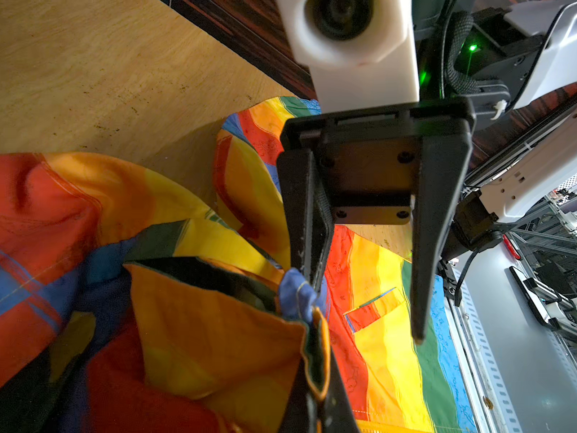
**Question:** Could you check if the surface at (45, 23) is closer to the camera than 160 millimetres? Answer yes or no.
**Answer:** No

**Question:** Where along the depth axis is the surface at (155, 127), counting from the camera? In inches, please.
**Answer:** 12.0 inches

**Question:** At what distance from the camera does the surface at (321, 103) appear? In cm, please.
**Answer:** 13.0 centimetres

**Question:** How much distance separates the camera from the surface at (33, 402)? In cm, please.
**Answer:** 14.8 centimetres

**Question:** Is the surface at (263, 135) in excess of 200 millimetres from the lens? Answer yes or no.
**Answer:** Yes

